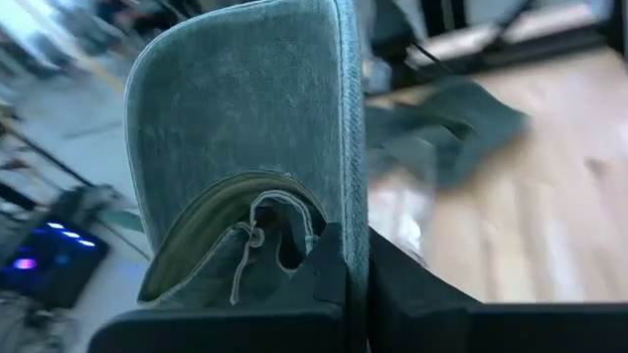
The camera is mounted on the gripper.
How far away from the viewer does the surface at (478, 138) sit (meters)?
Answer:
~0.514 m.
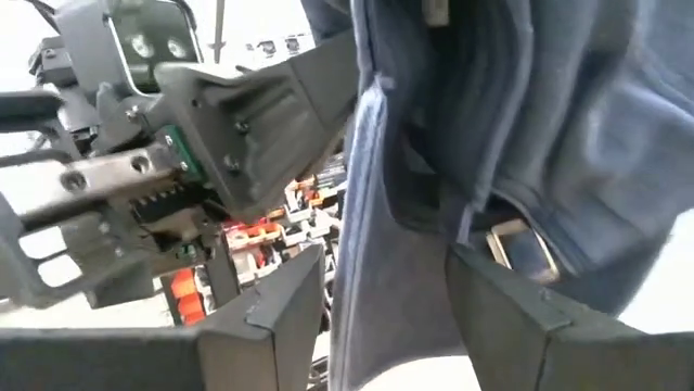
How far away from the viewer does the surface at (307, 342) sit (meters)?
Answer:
~0.082 m.
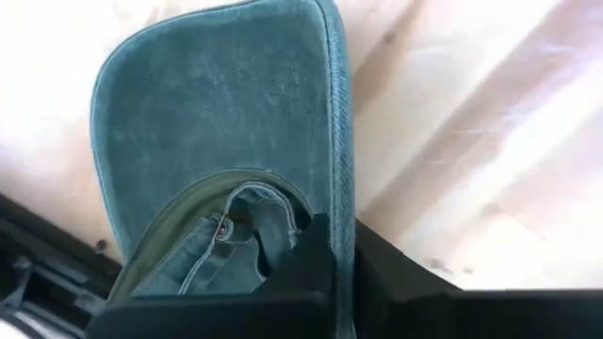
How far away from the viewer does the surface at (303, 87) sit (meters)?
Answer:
~0.137 m.
